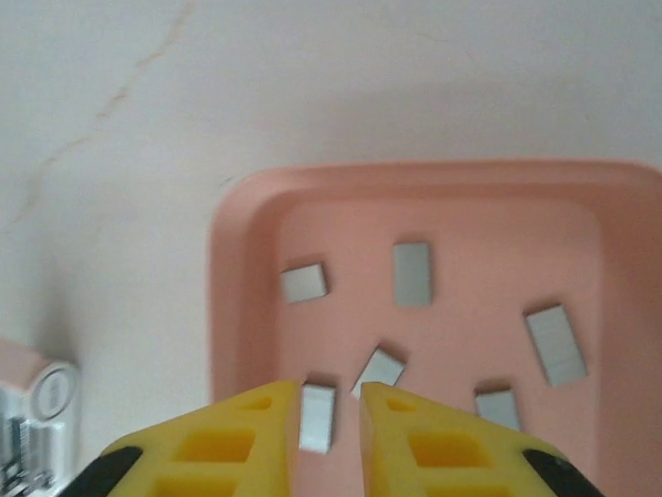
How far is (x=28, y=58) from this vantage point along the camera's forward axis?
0.188m

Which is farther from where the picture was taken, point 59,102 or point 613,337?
point 59,102

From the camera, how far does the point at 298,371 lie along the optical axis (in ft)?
0.564

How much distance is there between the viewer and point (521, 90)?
5.97 inches

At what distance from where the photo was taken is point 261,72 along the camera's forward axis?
0.553 feet

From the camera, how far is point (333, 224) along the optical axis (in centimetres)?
16.6

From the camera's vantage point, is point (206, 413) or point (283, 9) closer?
point (206, 413)

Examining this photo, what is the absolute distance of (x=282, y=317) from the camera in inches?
6.72

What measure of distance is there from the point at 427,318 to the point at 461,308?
13mm

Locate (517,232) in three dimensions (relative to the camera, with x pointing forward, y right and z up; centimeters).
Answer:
(15.4, 6.5, 0.6)

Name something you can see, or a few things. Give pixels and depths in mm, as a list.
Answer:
- shallow pink tray [232,291]: 139 mm

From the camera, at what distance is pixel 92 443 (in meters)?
0.192

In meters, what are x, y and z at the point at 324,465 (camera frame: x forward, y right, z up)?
(0.172, -0.003, -0.086)

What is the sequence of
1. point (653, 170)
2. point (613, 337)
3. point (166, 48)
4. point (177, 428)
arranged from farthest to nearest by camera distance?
1. point (166, 48)
2. point (613, 337)
3. point (653, 170)
4. point (177, 428)

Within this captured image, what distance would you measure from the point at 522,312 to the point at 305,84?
0.380 ft

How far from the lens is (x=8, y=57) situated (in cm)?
19.0

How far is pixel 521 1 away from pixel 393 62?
4.7 cm

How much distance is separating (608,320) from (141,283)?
0.585 feet
